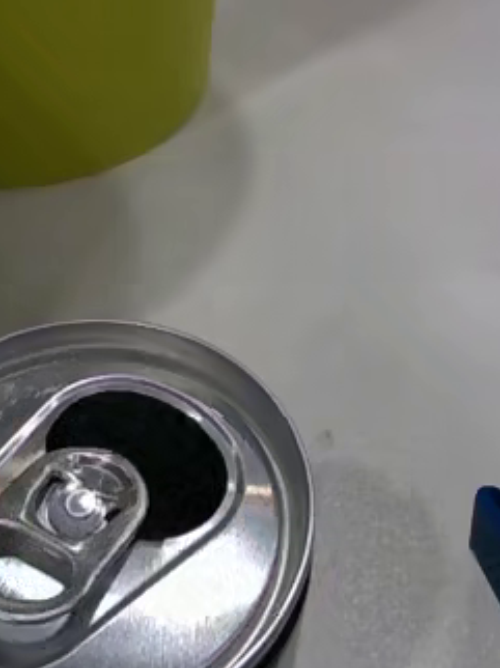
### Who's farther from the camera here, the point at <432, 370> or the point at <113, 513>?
The point at <432, 370>.

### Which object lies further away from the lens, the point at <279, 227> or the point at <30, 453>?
The point at <279, 227>.

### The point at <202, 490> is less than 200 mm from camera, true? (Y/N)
Y.

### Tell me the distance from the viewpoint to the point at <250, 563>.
Approximately 87 mm.

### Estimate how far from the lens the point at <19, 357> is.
Approximately 103 mm.

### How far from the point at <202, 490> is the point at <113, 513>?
Approximately 10 mm.

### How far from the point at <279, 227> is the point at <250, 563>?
Approximately 205 mm.

